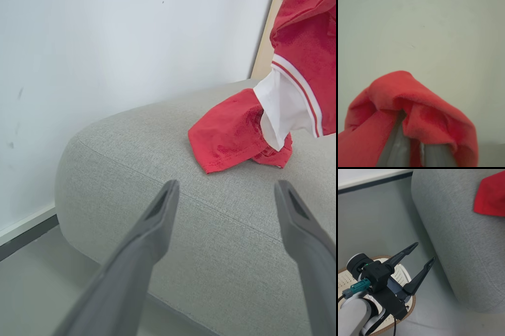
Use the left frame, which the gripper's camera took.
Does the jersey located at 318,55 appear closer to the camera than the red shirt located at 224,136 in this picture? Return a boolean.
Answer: true
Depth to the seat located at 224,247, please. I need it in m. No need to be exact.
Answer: ~0.32 m
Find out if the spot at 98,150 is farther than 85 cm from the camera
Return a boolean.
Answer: false
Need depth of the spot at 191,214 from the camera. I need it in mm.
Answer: ~344 mm
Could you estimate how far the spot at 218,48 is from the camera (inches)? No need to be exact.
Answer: ~39 in
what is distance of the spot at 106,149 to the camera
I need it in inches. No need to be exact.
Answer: ~16 in
